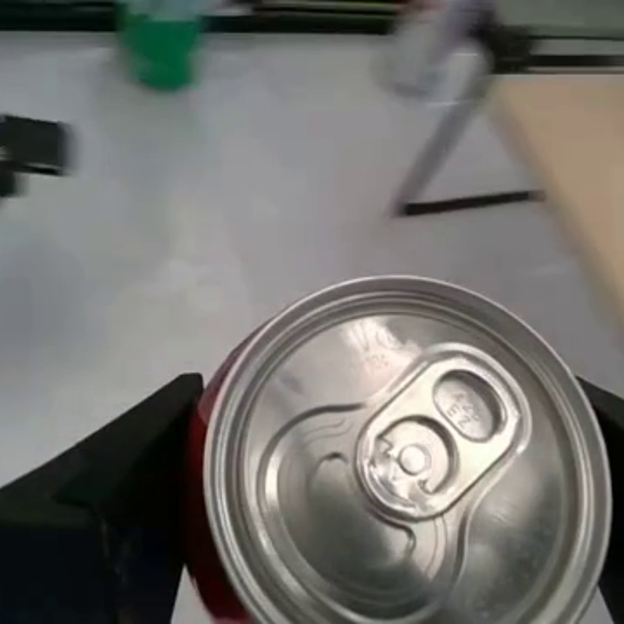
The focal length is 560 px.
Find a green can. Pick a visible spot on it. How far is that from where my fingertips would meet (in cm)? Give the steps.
Where the fingertips would meet: pixel (387, 407), depth ≈ 10.9 cm
Green can: pixel (151, 42), depth ≈ 43.9 cm
Forward = object depth − fingertip depth = 43.9 − 10.9 = 33.0 cm
Right of the fingertips ≈ -15.3 cm
Down from the fingertips ≈ -23.0 cm
Total distance = √(forward² + right² + down²) = √(33.0² + (-15.3)² + (-23.0)²) = 43.0 cm
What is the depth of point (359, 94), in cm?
54.1
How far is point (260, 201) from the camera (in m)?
0.449
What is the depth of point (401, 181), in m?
0.502
